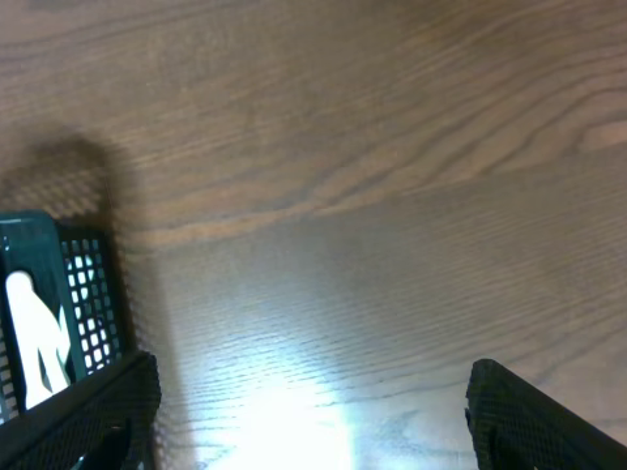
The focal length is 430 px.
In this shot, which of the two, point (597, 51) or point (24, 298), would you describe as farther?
point (24, 298)

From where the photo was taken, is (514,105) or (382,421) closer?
(514,105)

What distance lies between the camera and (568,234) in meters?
0.341

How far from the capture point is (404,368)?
35.9 centimetres

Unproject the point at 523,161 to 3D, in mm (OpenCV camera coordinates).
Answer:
(169, -60, 341)

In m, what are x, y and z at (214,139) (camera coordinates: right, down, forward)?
(-0.085, -0.083, 0.364)

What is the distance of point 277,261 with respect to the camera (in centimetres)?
36.5

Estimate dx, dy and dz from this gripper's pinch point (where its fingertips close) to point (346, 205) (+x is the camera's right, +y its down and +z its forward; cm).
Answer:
(2.9, -5.9, 26.2)

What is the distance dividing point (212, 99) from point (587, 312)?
0.357 meters

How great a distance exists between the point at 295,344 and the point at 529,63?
11.80 inches

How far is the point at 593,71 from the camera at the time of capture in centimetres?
33.3

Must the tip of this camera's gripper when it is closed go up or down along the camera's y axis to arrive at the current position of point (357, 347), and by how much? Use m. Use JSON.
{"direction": "down", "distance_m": 0.062}

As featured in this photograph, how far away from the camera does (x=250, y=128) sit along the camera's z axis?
0.361 m

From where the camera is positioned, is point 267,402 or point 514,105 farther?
point 267,402

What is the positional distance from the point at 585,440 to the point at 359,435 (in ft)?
1.109

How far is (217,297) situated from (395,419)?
0.609ft

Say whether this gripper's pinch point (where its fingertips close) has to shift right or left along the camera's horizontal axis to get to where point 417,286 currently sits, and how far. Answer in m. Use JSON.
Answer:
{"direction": "right", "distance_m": 0.088}

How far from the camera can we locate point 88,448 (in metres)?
0.069

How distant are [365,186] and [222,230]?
12.8 cm

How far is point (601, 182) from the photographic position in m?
0.336

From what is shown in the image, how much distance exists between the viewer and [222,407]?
1.234 feet

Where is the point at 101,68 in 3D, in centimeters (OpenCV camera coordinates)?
(-18.8, -14.8, 37.0)

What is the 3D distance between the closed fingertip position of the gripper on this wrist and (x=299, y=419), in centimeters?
30.3

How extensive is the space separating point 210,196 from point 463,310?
234 millimetres

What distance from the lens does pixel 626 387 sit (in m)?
0.343
